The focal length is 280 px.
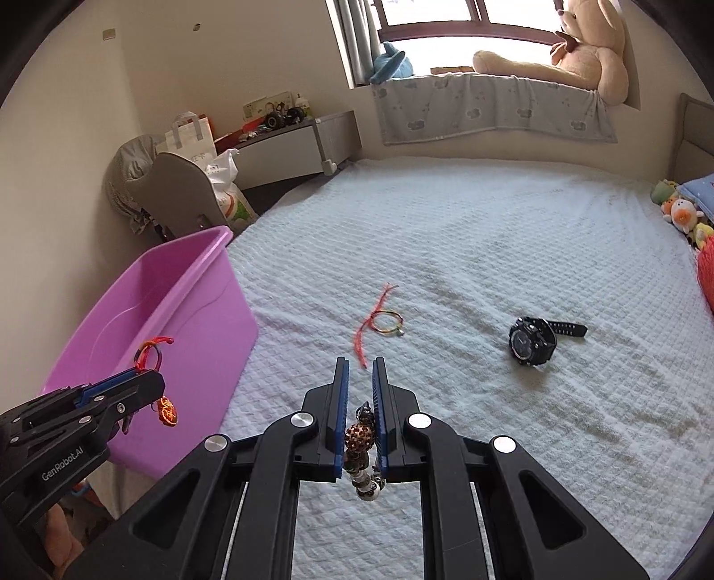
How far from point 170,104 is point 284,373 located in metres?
1.769

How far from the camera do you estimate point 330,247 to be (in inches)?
24.02

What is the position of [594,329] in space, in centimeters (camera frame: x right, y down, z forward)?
(36.0, 3.9, 30.2)

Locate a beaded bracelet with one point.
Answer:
[360,440]

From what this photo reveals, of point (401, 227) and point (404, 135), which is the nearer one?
point (401, 227)

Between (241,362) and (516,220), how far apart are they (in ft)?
2.154

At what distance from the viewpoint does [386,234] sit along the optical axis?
0.605 meters

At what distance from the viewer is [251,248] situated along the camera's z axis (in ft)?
2.258

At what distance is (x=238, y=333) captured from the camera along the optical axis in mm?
379

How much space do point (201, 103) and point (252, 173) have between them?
88.8 centimetres

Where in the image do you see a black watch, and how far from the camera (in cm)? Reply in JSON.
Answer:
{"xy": [533, 341], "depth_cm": 27.9}

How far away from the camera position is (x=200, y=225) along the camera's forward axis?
803mm

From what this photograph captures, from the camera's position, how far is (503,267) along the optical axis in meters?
0.449

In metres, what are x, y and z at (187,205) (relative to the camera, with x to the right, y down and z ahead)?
(-0.590, -0.339, 0.766)

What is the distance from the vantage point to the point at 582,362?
0.272m

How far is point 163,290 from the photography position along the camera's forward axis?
1.411 feet

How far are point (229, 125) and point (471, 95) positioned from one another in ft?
4.266

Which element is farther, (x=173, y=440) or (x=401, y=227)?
(x=401, y=227)

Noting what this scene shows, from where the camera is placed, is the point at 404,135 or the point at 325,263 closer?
the point at 325,263

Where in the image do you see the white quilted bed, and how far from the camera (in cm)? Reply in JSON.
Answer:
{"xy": [469, 250], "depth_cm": 50.1}
